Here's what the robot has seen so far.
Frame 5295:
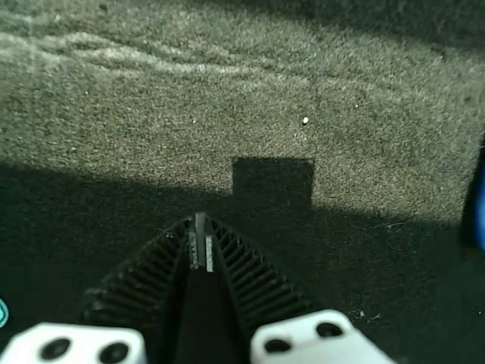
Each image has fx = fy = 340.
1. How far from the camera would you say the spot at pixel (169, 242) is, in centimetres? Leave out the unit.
11.6
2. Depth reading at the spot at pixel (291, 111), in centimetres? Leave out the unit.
14.6
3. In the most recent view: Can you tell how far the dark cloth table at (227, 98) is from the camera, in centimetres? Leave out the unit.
14.3
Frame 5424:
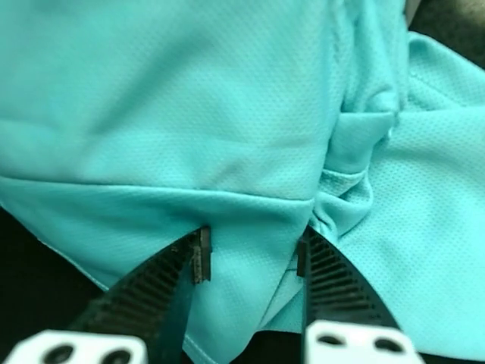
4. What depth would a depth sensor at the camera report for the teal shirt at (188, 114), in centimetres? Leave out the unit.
12.1
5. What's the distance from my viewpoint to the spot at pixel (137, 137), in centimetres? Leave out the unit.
12.5
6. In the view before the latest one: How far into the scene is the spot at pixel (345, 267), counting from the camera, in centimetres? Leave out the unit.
17.9
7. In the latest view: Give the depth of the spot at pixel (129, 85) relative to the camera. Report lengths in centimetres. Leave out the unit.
12.0
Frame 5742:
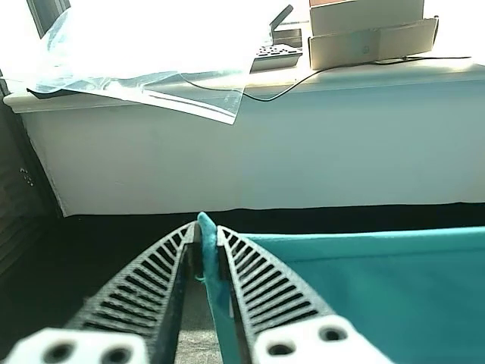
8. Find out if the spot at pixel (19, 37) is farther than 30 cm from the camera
Yes
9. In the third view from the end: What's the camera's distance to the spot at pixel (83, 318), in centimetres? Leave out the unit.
8.1
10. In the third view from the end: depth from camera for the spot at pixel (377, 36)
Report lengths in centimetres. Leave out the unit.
13.5
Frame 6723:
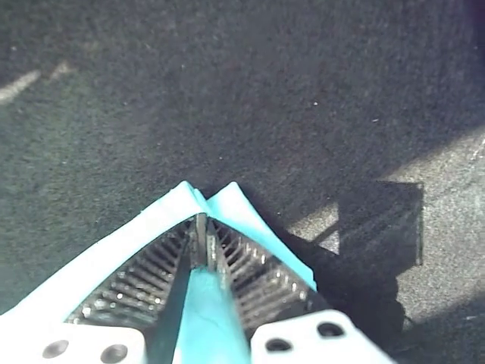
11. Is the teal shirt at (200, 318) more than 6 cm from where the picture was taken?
Yes
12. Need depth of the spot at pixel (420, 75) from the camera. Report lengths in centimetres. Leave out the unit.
12.7
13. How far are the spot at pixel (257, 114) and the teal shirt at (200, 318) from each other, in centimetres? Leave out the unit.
7.8
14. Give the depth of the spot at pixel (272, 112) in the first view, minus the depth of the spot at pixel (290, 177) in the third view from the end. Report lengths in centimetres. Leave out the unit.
2.8
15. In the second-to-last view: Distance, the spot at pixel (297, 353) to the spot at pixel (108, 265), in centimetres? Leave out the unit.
63.6
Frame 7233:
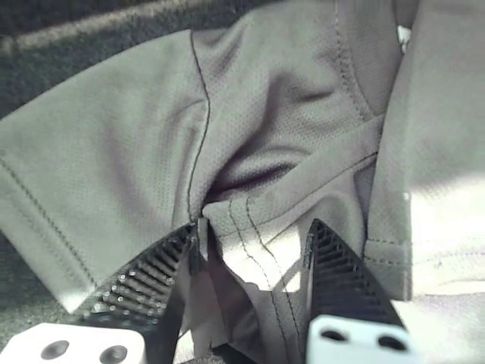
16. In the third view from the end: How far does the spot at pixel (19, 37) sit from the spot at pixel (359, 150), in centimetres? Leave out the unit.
65.8
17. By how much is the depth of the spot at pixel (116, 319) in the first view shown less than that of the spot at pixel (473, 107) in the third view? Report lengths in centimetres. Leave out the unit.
45.4
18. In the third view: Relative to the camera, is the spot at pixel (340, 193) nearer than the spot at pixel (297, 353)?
No
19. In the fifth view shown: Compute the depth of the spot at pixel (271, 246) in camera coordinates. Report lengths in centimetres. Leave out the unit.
14.2
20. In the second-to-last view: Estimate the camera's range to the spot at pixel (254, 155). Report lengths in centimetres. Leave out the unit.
13.0
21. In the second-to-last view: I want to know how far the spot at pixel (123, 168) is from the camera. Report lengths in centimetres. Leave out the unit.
13.0
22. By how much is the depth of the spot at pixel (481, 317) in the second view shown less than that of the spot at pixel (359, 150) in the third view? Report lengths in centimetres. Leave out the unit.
46.3
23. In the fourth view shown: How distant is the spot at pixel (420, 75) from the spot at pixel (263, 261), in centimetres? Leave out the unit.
8.9
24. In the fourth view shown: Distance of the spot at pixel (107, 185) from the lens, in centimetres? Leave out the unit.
13.1
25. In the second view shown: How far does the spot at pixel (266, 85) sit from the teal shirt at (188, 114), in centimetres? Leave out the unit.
2.9
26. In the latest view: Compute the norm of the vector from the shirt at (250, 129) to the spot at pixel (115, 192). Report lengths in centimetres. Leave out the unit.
5.7
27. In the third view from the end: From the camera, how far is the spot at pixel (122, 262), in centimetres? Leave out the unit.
64.5
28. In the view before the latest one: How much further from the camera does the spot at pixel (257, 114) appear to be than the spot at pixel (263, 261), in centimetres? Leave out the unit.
2.6
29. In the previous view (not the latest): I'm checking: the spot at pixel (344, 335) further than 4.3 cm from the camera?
Yes
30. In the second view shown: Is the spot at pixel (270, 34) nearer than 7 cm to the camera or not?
No
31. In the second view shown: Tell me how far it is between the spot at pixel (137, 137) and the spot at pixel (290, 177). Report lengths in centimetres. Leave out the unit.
5.6
